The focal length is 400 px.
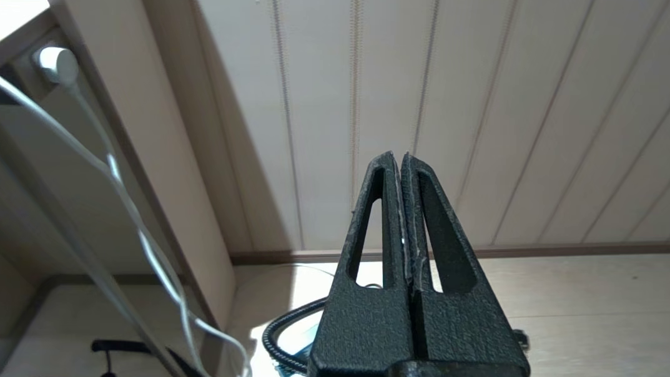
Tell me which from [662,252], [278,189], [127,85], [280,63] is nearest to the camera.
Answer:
[127,85]

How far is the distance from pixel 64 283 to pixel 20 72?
2.794 feet

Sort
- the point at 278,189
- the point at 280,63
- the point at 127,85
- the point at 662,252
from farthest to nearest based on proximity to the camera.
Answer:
1. the point at 662,252
2. the point at 278,189
3. the point at 280,63
4. the point at 127,85

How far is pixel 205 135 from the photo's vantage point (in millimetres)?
742

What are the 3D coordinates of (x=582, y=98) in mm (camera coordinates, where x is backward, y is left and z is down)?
(-679, -436, -159)

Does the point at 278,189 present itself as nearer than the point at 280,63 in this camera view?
No

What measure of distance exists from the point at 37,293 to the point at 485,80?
1131mm

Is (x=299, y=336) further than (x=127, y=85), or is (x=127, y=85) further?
(x=299, y=336)

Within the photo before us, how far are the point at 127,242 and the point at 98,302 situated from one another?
0.607 feet

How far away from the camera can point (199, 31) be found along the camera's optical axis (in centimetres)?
60.6

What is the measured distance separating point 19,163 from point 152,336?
0.363m

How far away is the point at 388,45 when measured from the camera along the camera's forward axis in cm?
60.9

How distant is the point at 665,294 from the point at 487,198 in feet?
1.823

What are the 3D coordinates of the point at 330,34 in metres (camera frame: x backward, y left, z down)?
(-0.598, 0.006, -0.230)

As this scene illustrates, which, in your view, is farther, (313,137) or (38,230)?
(38,230)

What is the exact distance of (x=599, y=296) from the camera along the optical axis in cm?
95.3

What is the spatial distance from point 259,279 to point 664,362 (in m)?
0.943

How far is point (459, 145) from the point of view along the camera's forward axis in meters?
0.745

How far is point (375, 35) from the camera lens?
59.9cm

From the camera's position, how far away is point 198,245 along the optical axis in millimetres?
763

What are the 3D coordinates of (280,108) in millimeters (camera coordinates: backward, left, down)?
(-692, 92, -135)

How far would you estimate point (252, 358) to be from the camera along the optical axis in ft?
2.943

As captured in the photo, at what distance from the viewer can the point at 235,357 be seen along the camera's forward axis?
2.993ft
